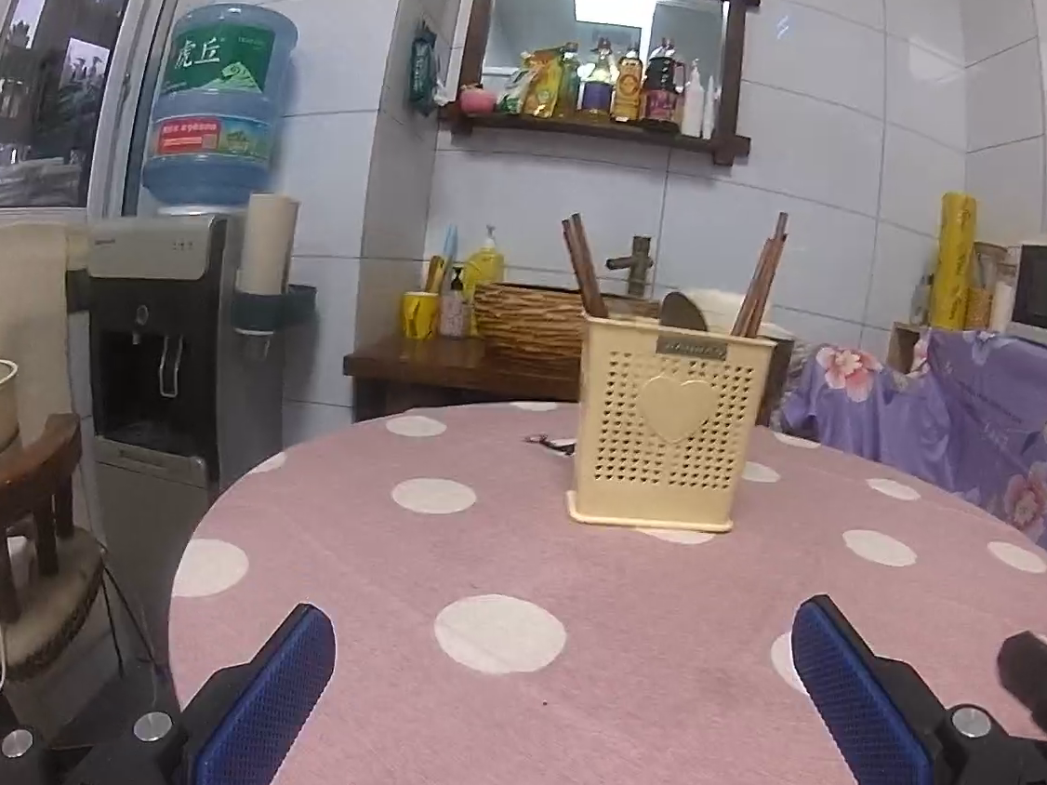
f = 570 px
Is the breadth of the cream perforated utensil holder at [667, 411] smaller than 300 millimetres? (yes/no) yes
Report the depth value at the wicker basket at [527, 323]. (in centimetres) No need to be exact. 101 centimetres
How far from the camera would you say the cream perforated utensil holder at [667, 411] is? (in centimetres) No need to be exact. 41 centimetres
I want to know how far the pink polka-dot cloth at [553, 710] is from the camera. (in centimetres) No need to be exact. 24 centimetres
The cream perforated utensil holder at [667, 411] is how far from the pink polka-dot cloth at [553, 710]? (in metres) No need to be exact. 0.24 metres
